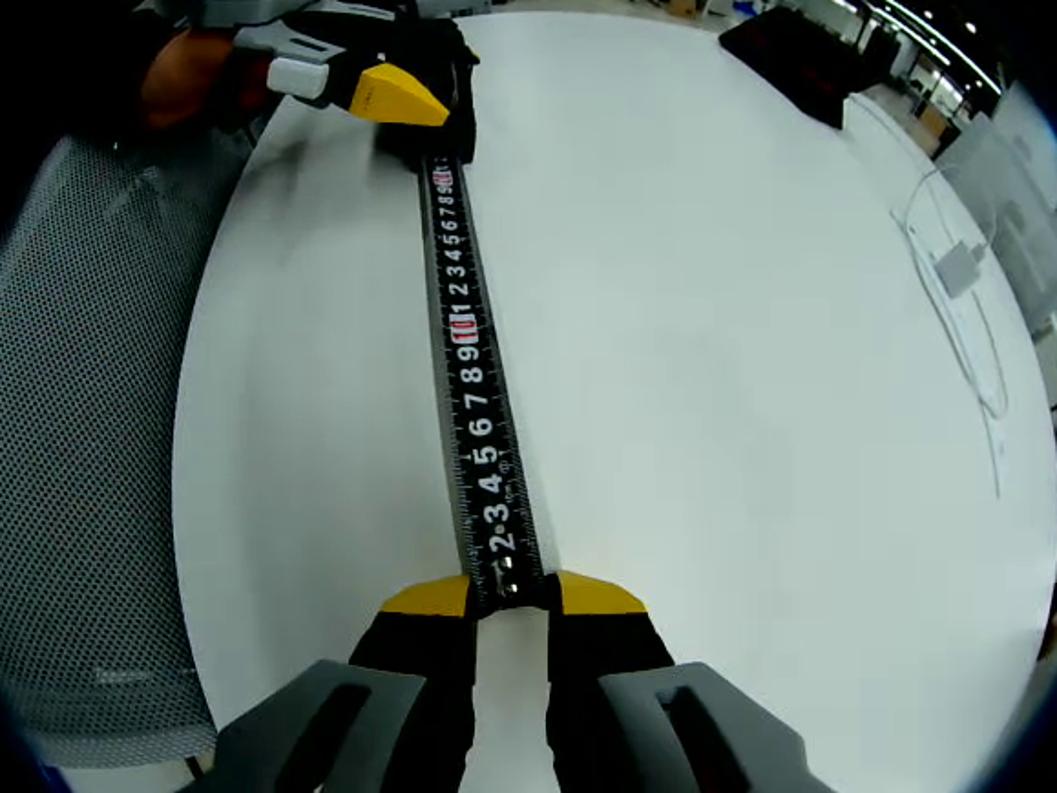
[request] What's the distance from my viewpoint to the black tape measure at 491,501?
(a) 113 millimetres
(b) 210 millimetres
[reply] a
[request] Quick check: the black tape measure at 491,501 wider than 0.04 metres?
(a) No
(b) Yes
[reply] a
